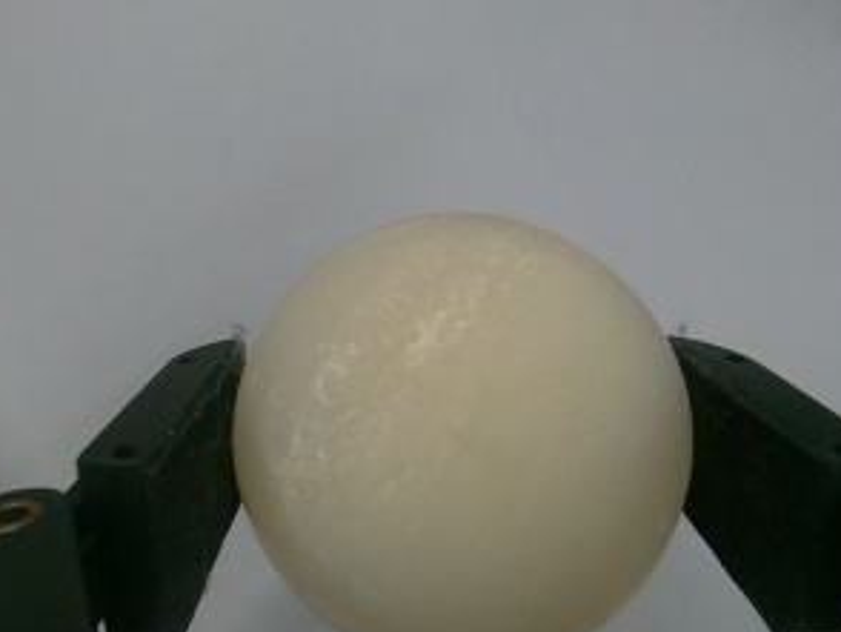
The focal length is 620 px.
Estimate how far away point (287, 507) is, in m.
0.077
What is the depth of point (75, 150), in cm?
23.2
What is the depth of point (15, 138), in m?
0.237
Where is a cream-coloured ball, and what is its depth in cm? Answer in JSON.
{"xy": [461, 427], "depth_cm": 7.5}
